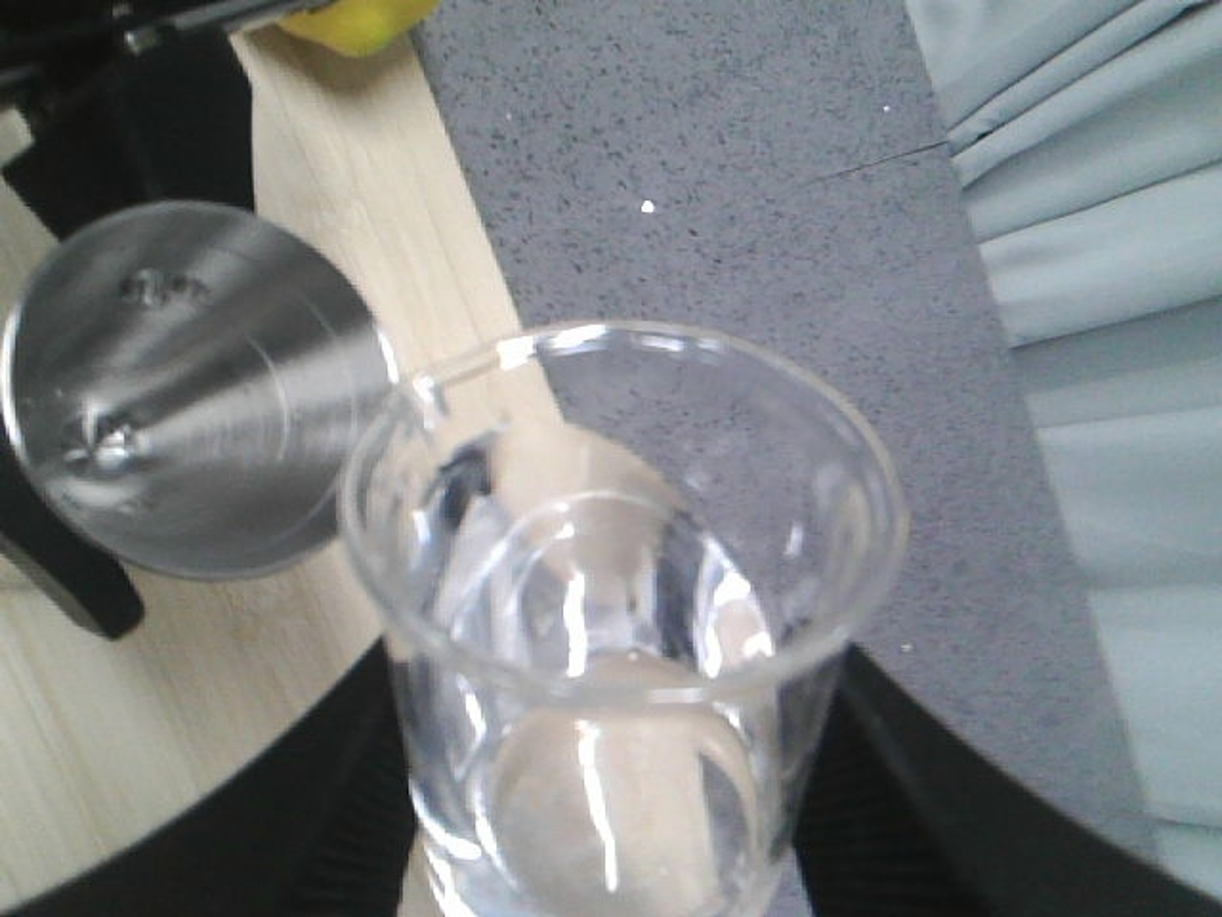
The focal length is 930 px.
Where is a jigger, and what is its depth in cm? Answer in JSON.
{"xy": [197, 367], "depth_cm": 13.0}
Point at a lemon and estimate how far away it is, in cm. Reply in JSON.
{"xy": [358, 39], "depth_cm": 24.0}
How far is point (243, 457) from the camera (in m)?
0.130
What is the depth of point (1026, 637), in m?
0.495
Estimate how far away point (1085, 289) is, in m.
0.478
